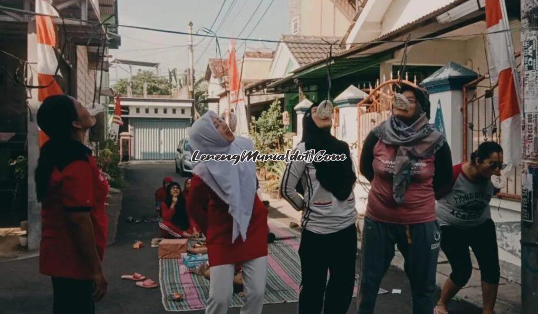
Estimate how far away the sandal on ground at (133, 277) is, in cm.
598.8
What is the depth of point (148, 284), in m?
5.684
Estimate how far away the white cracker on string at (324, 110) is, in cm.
369.9
